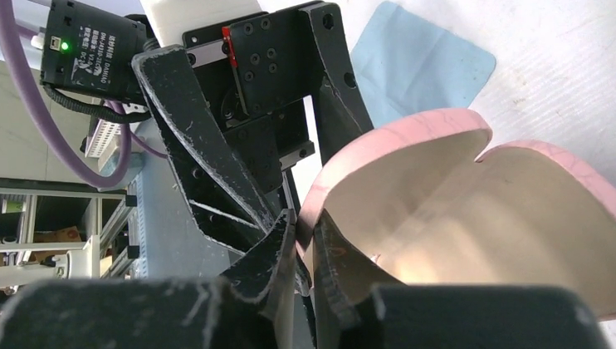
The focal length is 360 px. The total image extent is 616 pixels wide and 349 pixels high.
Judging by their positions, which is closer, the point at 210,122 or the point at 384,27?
the point at 210,122

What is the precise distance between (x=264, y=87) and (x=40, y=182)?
2891mm

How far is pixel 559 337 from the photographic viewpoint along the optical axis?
0.03 meters

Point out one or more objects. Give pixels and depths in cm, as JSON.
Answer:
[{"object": "light blue cloth", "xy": [421, 62], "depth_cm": 29.5}]

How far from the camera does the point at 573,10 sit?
218 millimetres

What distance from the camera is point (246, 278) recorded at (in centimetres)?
7.6

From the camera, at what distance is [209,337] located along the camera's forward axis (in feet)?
0.10

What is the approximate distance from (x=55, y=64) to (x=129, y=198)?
724 mm

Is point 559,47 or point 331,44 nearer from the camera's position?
point 331,44

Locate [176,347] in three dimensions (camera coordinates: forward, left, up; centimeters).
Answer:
(2.9, 1.1, -1.4)

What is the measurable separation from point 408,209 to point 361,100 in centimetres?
6.6

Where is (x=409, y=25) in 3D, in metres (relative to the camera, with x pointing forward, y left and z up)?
(0.307, -0.087, 0.129)

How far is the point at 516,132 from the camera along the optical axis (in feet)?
0.77

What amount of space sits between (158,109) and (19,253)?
285.8 centimetres

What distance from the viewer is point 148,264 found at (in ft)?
2.45

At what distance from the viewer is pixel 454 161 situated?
0.16m

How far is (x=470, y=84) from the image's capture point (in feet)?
0.86

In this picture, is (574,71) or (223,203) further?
(574,71)
